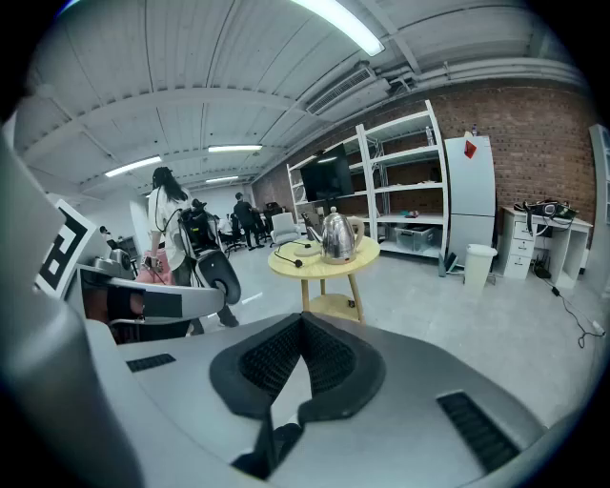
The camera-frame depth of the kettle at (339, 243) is 0.5 m.
